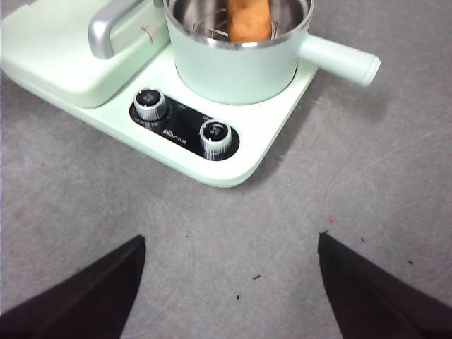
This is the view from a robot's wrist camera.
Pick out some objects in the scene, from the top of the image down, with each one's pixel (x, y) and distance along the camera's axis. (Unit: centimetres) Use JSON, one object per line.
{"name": "light green pot", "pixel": [224, 72], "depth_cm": 32.9}
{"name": "light green electric cooker", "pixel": [164, 79], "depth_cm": 38.9}

